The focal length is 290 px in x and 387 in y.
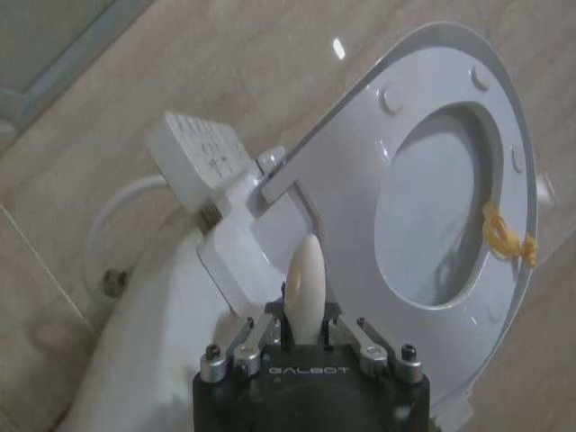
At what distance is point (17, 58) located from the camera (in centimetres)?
54.3

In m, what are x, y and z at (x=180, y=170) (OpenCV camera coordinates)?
(-0.097, -0.033, 0.260)

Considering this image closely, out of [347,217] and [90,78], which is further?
[90,78]

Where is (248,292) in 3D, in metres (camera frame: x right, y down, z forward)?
(-0.056, 0.076, 0.406)

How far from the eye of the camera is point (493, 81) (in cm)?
50.9

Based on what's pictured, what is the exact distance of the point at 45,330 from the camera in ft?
2.309

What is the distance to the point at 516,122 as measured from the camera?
0.526 metres

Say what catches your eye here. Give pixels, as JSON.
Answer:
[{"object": "handle", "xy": [305, 270]}]

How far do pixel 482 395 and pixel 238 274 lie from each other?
2.189ft

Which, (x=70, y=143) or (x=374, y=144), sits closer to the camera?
(x=374, y=144)

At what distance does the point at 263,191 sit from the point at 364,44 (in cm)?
43.3

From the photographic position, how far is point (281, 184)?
1.405 ft

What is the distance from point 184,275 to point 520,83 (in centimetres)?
93.6

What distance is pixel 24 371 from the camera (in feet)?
2.293

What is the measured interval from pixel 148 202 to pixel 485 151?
74.6 cm

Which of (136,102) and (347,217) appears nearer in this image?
(347,217)

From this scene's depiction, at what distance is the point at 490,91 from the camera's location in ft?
1.653

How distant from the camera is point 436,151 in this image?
502mm
